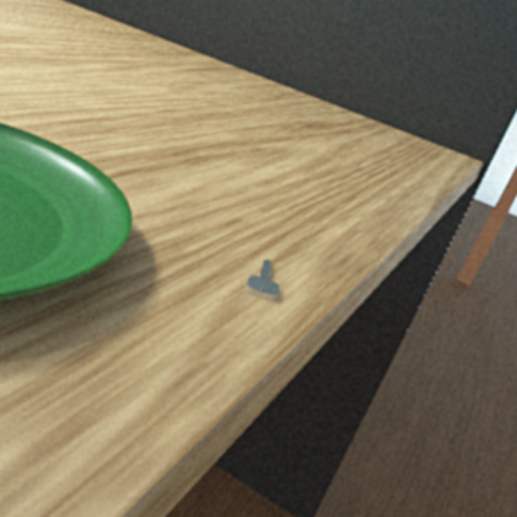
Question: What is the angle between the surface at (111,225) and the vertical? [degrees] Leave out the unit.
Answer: 61

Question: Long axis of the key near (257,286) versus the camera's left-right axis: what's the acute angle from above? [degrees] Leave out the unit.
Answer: 84

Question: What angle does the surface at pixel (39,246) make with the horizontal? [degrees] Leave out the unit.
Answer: 0

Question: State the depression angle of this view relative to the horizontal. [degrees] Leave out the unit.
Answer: 23

